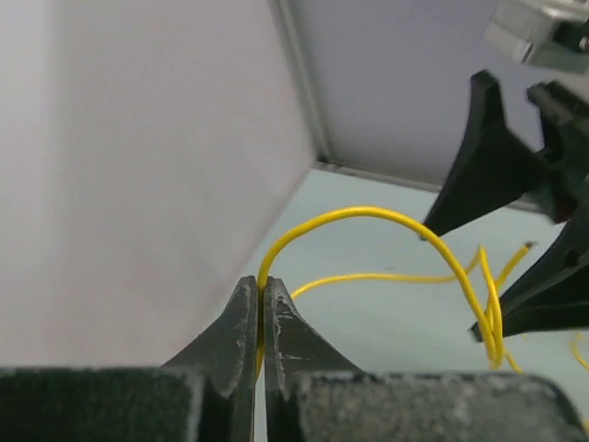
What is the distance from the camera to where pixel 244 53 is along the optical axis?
710mm

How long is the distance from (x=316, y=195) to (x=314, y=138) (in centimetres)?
12.7

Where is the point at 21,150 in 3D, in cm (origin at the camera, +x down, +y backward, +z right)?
(-7.2, -45.3, -28.0)

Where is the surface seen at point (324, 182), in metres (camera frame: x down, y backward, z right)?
(-0.075, -0.903, 0.059)

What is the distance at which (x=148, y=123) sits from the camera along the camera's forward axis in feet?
1.91

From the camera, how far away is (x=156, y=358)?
68.6 cm

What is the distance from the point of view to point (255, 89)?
75.4 centimetres

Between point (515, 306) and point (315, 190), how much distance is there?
0.65 metres

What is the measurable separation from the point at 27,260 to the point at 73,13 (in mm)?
269

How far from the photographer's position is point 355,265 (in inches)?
29.80

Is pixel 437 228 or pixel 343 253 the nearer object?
pixel 437 228

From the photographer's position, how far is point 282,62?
2.629 ft

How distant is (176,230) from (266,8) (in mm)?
381

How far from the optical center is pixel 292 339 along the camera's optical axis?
9.3 centimetres

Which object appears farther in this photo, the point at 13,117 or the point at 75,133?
the point at 75,133

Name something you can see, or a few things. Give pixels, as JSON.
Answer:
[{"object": "cable", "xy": [357, 212]}]

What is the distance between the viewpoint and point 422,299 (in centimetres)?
68.7

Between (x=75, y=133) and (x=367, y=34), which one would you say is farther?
(x=367, y=34)
